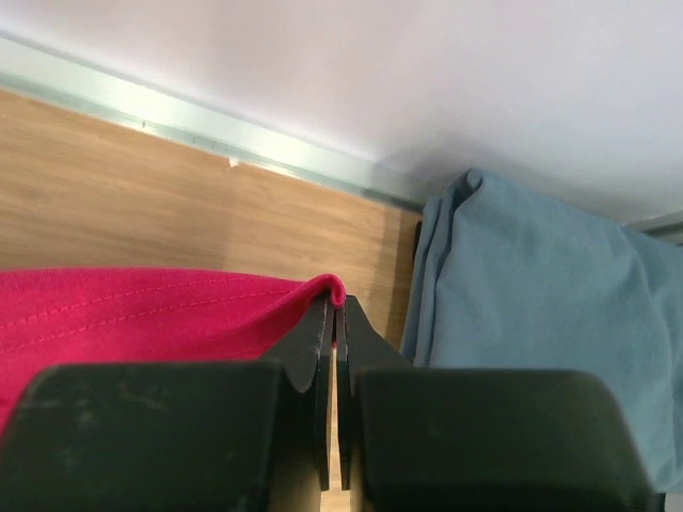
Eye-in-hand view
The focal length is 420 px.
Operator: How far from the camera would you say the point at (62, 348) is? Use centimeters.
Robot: 16.2 cm
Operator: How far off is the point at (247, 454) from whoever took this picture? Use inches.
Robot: 1.3 in
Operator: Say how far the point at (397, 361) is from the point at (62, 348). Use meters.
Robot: 0.143 m
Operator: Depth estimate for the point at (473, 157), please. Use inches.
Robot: 11.8 in
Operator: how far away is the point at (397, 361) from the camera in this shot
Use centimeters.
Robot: 8.9 cm
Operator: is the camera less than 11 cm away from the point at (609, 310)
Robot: no
